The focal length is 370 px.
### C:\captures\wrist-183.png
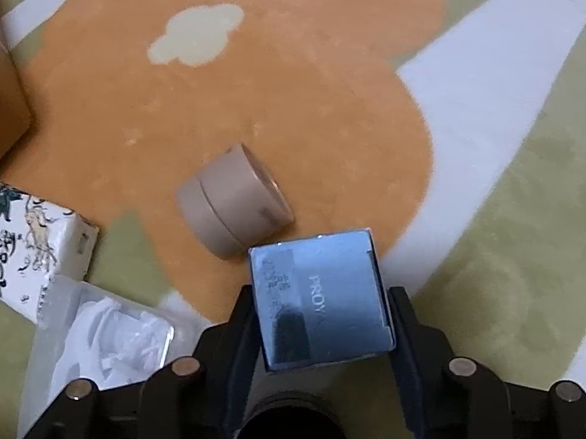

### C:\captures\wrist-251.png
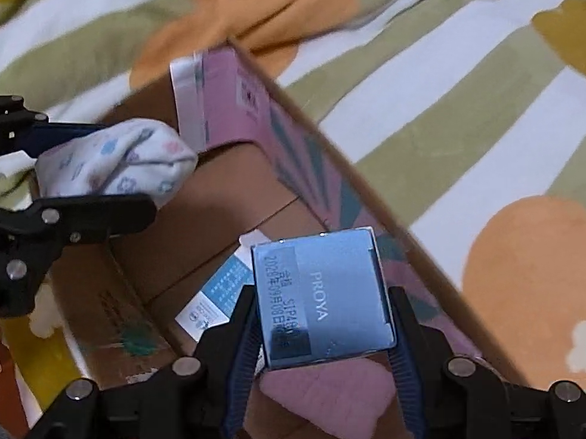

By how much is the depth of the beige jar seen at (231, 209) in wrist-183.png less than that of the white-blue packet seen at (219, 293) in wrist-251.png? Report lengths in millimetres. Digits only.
117
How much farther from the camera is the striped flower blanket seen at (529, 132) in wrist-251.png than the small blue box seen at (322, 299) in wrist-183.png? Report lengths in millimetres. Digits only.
215
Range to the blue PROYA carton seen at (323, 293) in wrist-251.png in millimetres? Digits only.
99
